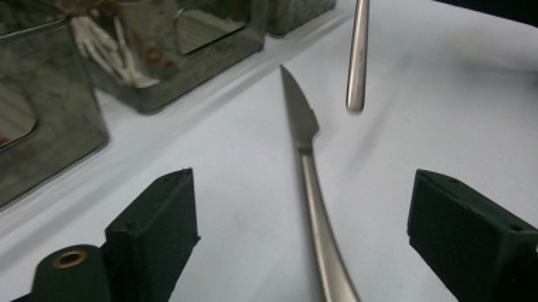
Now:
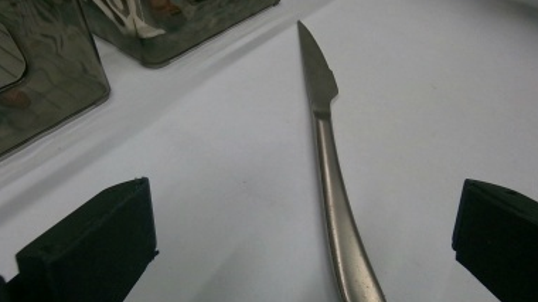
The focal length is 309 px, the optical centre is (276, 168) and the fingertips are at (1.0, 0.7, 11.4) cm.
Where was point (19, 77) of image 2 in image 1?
[29, 131]
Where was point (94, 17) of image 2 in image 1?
[94, 72]
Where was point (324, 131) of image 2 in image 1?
[307, 166]
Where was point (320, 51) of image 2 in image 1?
[301, 92]
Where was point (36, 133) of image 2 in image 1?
[41, 180]
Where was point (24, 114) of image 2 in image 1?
[31, 163]
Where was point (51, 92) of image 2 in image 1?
[56, 142]
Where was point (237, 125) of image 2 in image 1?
[227, 164]
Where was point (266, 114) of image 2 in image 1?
[254, 152]
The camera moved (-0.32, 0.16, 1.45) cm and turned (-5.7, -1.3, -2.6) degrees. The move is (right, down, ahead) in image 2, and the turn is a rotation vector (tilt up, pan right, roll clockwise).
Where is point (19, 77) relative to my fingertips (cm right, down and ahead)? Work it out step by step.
In image 1: (29, 131)
Lens distortion: small
Without the rotation = (29, 131) rotated by (5.7, 1.3, 2.6) degrees = (38, 89)
Disparity in x = 38 - 19 = 19 px
Pixels from centre = 38 - 276 = -238 px
Depth = (focal length * move right - pixels from centre * move ahead) / disparity = (309 * (-0.32) - (-238) * 1.45) / 19 = (-98.88 - (-345.1)) / 19 = 246.22 / 19 = 13.0 cm
Right of the camera ~ -11.0 cm
Down from the camera ~ -3.9 cm
From the fingertips = (right, down, depth) - fingertips = (-11.0, -3.9, 13.0) - (1.0, 0.7, 11.4) = (-12.0, -4.6, 1.6) cm
Would the fingertips close on that exact spot? no
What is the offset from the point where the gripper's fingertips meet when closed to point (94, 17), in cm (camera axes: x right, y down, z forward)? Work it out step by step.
In image 1: (94, 72)
Lens distortion: small
Without the rotation = (94, 72) rotated by (5.7, 1.3, 2.6) degrees = (102, 30)
Disparity in y = 30 - 17 = 13 px
Pixels from centre = 30 - 168 = -138 px
Depth = (focal length * move down - pixels from centre * move ahead) / disparity = (309 * 0.16 - (-138) * 1.45) / 13 = (49.44 - (-200.1)) / 13 = 249.54 / 13 = 19.2 cm
Right of the camera ~ -11.5 cm
Down from the camera ~ -9.5 cm
From the fingertips = (right, down, depth) - fingertips = (-11.5, -9.5, 19.2) - (1.0, 0.7, 11.4) = (-12.5, -10.2, 7.8) cm
Would the fingertips close on that exact spot? no
